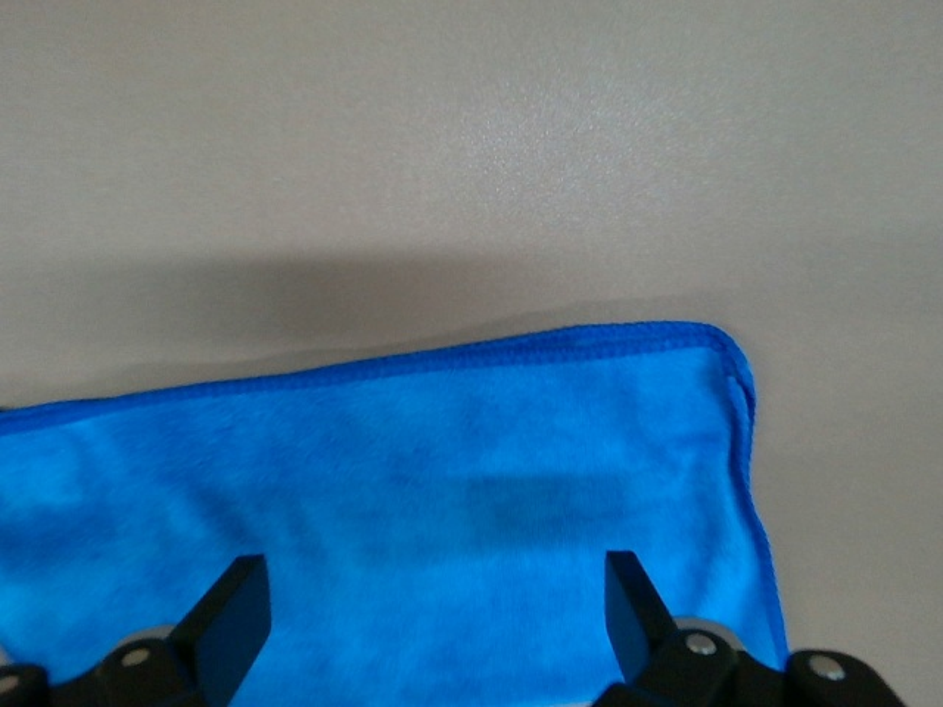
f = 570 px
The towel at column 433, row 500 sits 42 mm from the gripper's fingertips.
